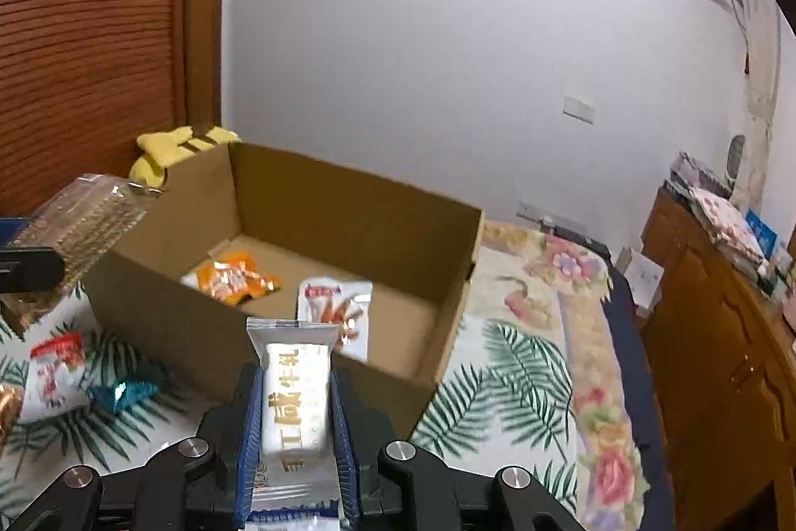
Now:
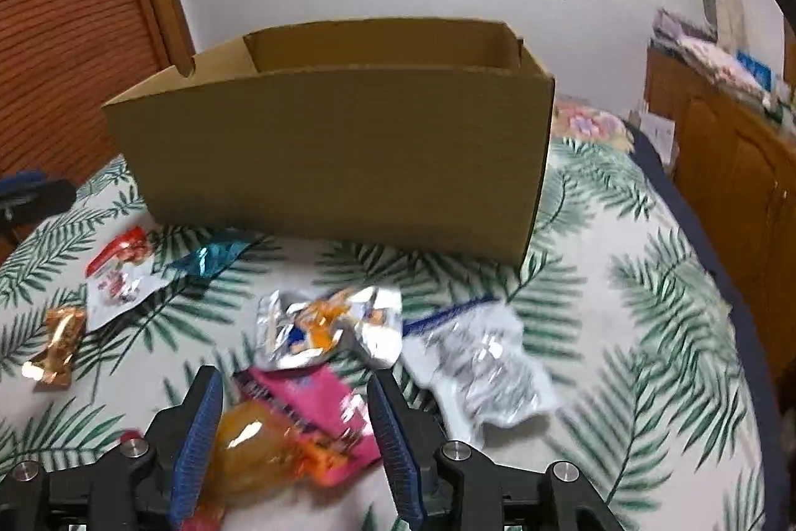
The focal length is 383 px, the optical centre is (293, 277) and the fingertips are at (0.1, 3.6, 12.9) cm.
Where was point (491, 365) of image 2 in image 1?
out of view
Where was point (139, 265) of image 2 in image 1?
[72, 371]
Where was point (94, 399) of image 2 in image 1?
[17, 477]
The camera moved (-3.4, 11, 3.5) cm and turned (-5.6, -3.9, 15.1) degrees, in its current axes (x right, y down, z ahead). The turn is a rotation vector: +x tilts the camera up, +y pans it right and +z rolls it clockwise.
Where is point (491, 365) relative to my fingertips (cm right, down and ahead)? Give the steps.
In image 1: out of view, so can't triangulate
Depth by eye ≈ 15.6 cm
Right of the camera ≈ 9.1 cm
Down from the camera ≈ 4.1 cm
From the fingertips = (right, down, depth) − fingertips = (9.1, 4.1, 15.6) − (0.1, 3.6, 12.9) = (9.0, 0.5, 2.7) cm
Between the fingers? no
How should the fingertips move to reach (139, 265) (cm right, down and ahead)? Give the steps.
In image 1: (72, 371)
Lens distortion: too large to triangulate
Depth by eye ≈ 27.6 cm
Right of the camera ≈ -11.7 cm
Down from the camera ≈ -0.9 cm
From the fingertips = (right, down, depth) − fingertips = (-11.7, -0.9, 27.6) − (0.1, 3.6, 12.9) = (-11.8, -4.5, 14.7) cm
Between the fingers? no
